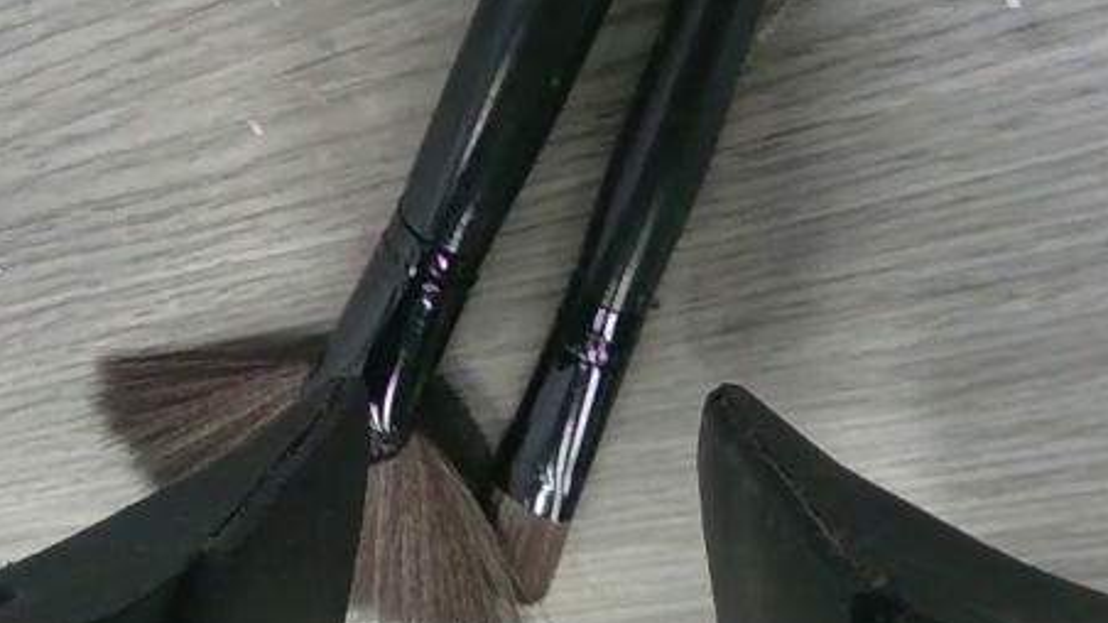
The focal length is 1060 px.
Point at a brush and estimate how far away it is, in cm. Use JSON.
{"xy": [658, 165], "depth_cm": 13.6}
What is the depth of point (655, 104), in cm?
13.2
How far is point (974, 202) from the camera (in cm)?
13.4
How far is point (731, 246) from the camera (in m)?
0.144
